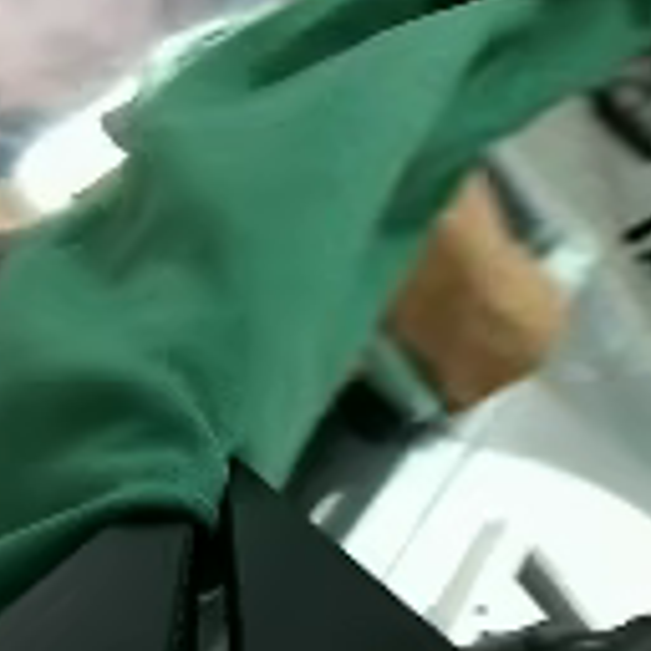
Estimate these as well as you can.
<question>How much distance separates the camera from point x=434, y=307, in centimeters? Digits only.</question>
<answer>88.8</answer>
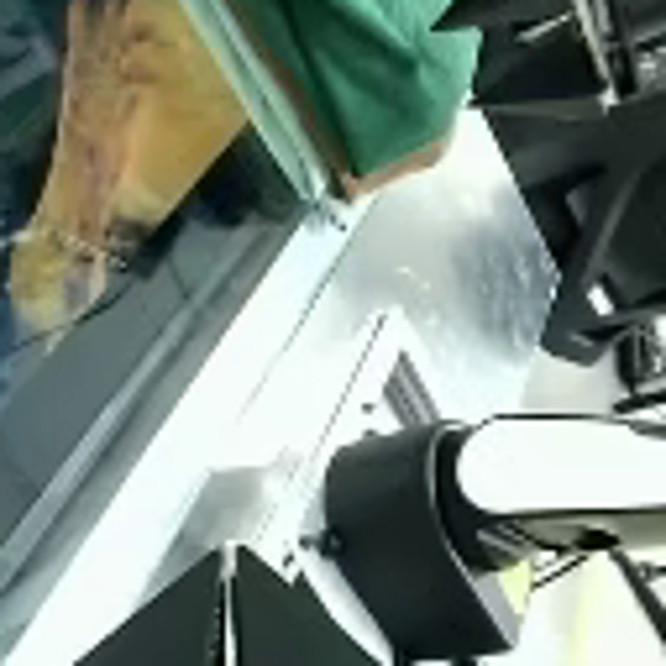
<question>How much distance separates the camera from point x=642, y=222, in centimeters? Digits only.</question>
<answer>199.5</answer>
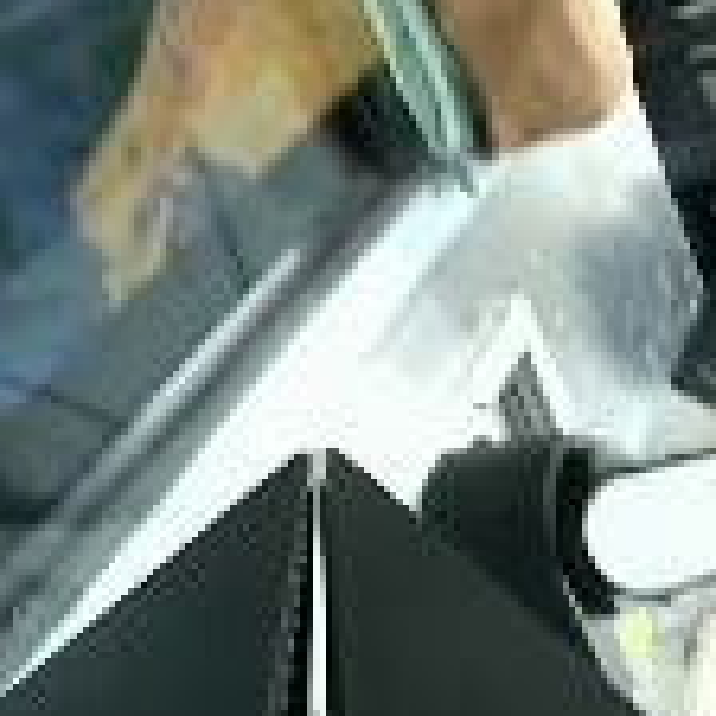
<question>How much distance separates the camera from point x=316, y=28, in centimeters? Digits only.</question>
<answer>78.8</answer>
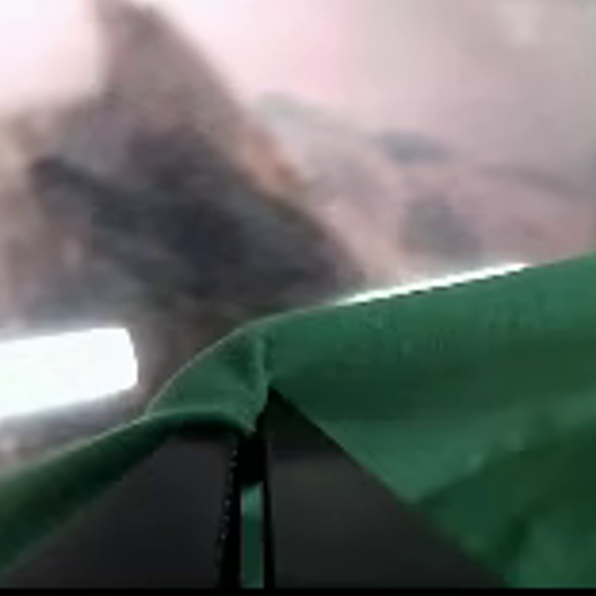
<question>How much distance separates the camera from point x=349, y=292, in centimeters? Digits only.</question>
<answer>66.1</answer>
